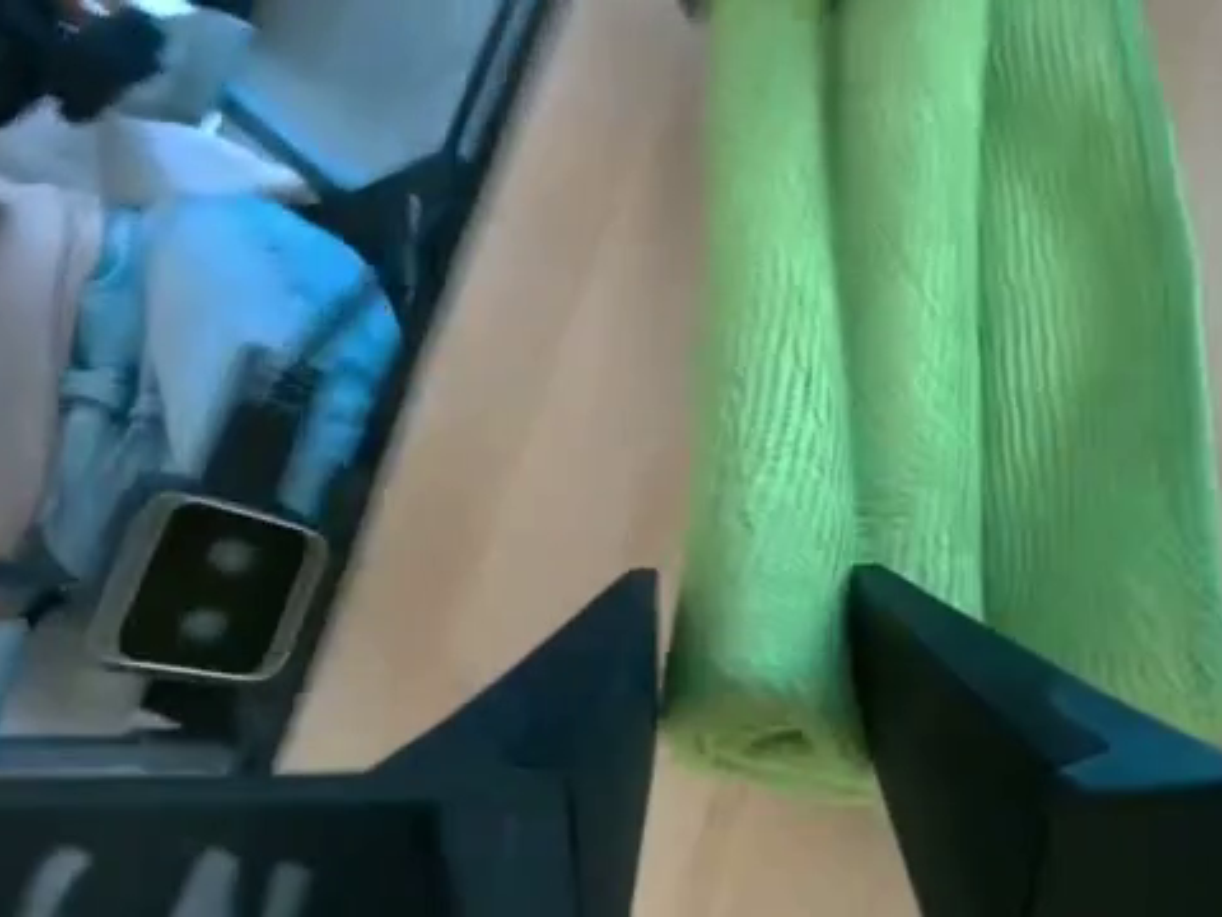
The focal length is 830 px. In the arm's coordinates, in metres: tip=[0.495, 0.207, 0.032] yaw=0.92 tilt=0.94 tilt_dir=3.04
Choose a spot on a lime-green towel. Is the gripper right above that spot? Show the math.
Lime-green towel: pixel (955, 434)
Where the gripper would land: (760, 603)
Offset right in the picture ≈ 0.026 m
Offset up in the picture ≈ 0.021 m
Picture right, in the arm's axes = (cos(yaw), sin(yaw)) = (cos(0.92), sin(0.92)) = (0.606, 0.796)
Picture up, in the arm's axes = (-sin(yaw), cos(yaw)) = (-0.796, 0.606)
Move = offset right × picture right + offset up × picture up = 0.026 × (0.606, 0.796) + 0.021 × (-0.796, 0.606) = (-0.001, 0.033) m
New position = tip + move = (0.495, 0.207) + (-0.001, 0.033) = (0.494, 0.240) m
Distance to move = √((-0.001)² + 0.033²) = 0.033 m
Lined up (within 0.02 m)? 0.033 ≥ 0.02, so no
